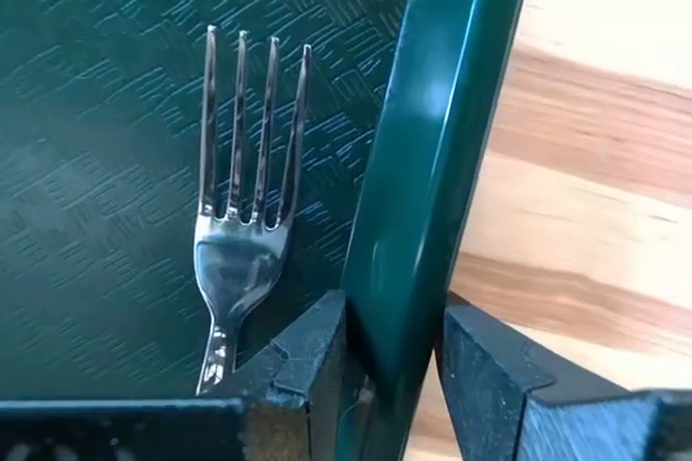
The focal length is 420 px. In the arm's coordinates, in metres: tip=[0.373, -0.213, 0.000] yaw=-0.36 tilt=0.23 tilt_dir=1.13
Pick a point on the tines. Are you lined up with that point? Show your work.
Tines: at (242, 130)
Spot straight below the gripper: (392, 307)
Gap right in the image: about -0.041 m
Gap up in the image: about 0.046 m
Image right, in the arm's axes = (cos(yaw), sin(yaw)) = (cos(-0.36), sin(-0.36)) = (0.936, -0.352)
Image up, in the arm's axes = (-sin(yaw), cos(yaw)) = (0.352, 0.936)
Move = gap right * image right + gap up * image up = -0.041 * (0.936, -0.352) + 0.046 * (0.352, 0.936) = (-0.022, 0.057) m
Goal = tip + move = (0.373, -0.213) + (-0.022, 0.057) = (0.351, -0.156) m
Distance to move = sqrt((-0.022)^2 + 0.057^2) = 0.061 m
Lined up (within 0.02 m)? 0.061 >= 0.02, so no
